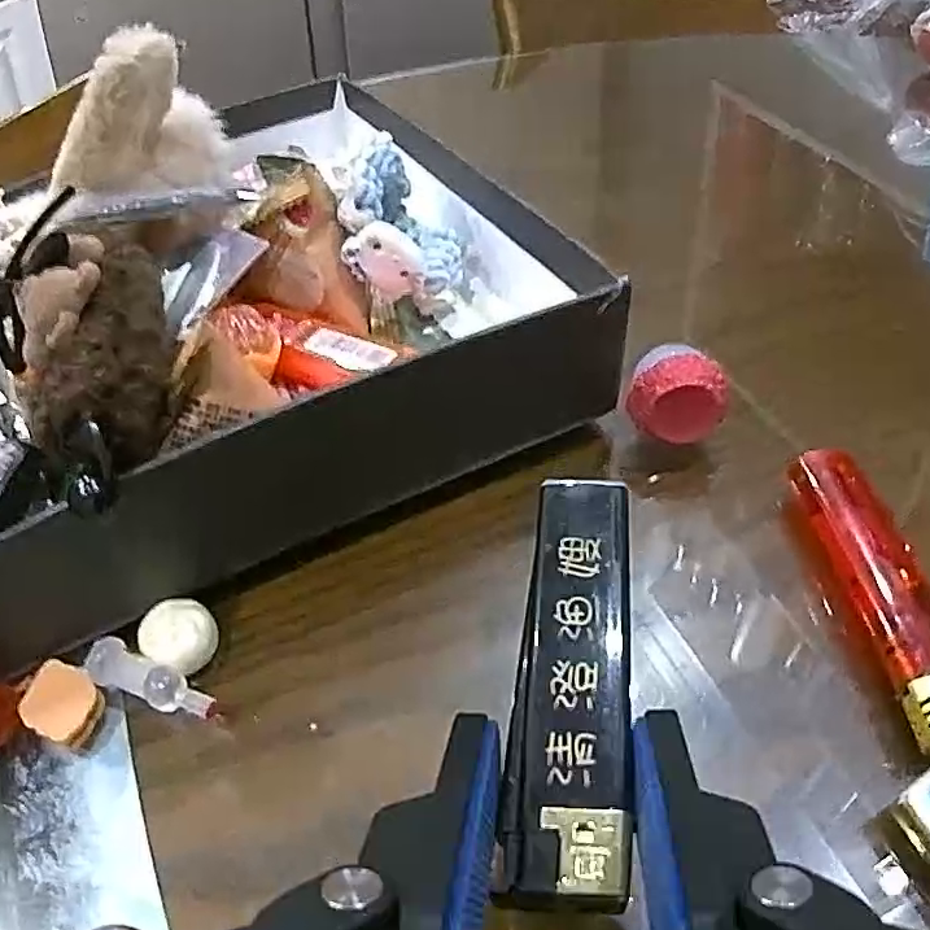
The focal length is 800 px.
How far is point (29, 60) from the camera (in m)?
1.035
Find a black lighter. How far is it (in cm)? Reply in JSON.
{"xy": [568, 804], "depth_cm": 11.4}
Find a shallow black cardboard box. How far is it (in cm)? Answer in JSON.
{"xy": [295, 476], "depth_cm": 16.2}
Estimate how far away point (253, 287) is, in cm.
21.0
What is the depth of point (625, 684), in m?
0.125
